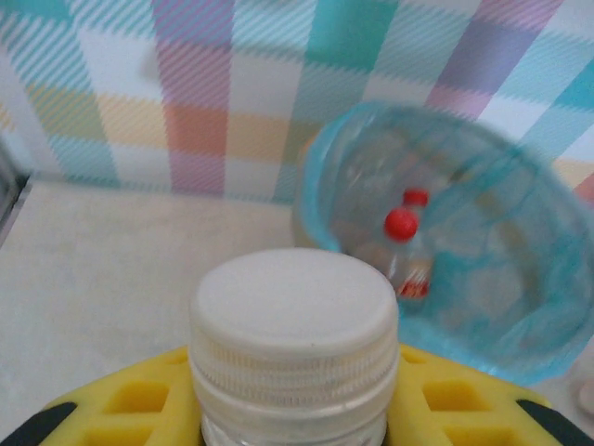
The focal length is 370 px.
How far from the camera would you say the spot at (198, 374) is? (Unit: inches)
2.4
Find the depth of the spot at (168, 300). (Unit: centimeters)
50.3
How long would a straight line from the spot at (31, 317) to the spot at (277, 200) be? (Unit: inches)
15.7
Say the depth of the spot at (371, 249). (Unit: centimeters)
39.5
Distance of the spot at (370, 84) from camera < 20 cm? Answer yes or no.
No
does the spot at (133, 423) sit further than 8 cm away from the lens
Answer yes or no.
No
